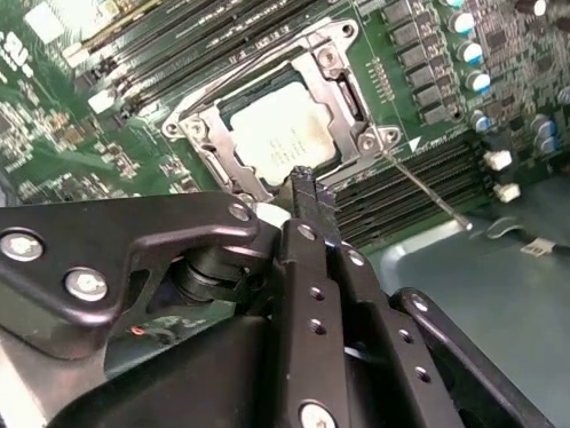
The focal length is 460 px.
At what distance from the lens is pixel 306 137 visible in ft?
0.72

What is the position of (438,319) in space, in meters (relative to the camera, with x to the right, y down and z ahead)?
(0.038, 0.026, 0.114)

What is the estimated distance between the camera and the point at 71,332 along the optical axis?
64 mm

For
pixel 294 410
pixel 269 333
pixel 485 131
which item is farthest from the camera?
pixel 485 131

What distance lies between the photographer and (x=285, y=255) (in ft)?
0.34

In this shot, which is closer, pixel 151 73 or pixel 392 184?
pixel 151 73

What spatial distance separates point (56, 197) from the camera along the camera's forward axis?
9.45 inches

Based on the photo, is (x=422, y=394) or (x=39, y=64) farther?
(x=39, y=64)

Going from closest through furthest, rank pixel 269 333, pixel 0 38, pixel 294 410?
1. pixel 294 410
2. pixel 269 333
3. pixel 0 38

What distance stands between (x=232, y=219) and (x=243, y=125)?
4.59 inches

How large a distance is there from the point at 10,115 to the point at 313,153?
0.15m

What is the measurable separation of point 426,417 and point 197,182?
0.615 ft

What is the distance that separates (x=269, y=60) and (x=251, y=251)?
126 millimetres

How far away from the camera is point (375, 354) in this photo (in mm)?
89

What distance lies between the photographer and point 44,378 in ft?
0.21

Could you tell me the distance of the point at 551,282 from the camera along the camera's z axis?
0.667 ft

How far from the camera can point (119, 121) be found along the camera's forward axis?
0.20 m

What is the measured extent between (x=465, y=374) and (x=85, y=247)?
84 mm

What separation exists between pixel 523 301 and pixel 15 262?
0.666 ft

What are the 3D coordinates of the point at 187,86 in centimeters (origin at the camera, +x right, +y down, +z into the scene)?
(-4.5, -5.9, 21.1)

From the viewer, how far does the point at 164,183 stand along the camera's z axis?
0.24 metres

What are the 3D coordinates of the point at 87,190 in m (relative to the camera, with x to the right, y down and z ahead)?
(-0.105, -0.012, 0.239)

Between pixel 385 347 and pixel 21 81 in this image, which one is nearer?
pixel 385 347
